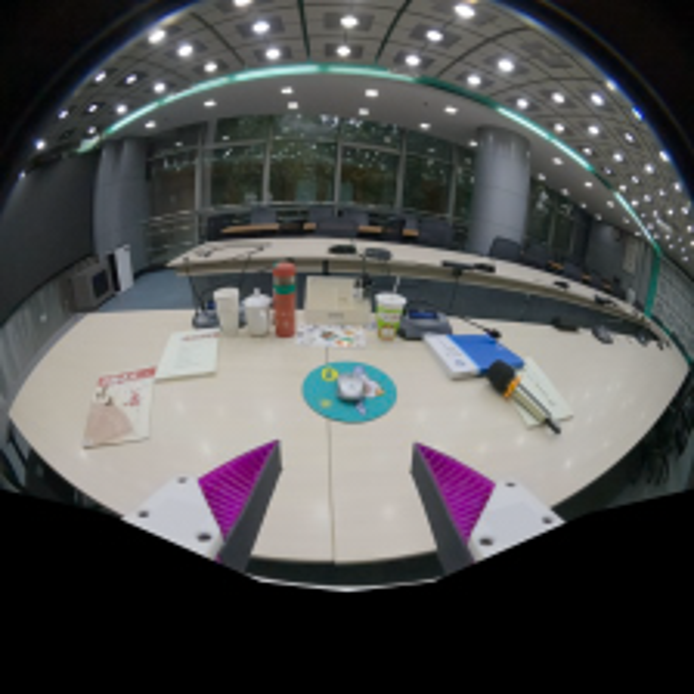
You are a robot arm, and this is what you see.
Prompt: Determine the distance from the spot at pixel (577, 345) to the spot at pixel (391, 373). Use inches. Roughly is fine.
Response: 42 inches.

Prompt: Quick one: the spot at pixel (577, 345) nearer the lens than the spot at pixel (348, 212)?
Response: Yes.

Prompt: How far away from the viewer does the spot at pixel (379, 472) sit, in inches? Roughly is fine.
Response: 17 inches.

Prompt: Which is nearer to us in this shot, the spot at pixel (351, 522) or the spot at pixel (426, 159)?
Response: The spot at pixel (351, 522).

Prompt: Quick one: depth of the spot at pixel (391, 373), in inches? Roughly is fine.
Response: 28 inches.

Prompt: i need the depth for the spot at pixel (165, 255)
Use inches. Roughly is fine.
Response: 179 inches.

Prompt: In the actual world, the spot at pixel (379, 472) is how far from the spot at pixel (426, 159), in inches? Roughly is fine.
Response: 238 inches.

